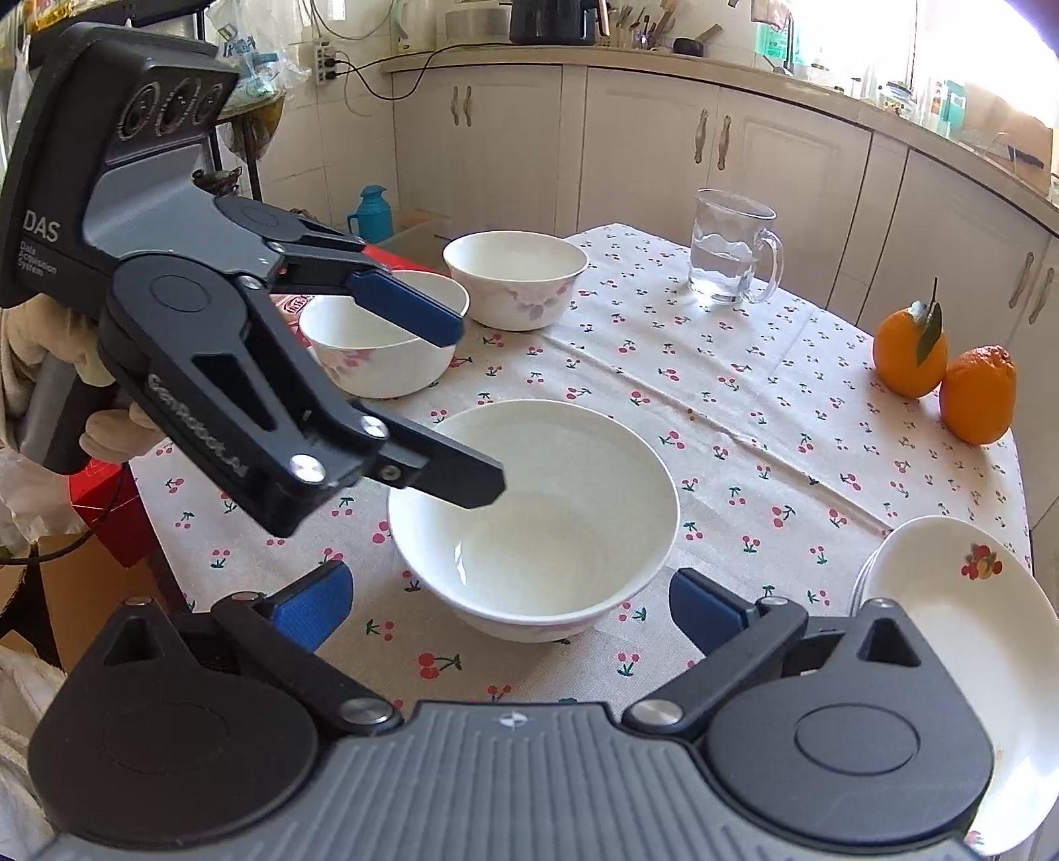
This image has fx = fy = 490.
For the quickest grab of the large white bowl @ 369,357, should the gripper parked at the right or left edge of the picture be used? -> Left
To drag the red box @ 126,533 away from the centre of the photo, which way should it be pulled, left or right? -> Left
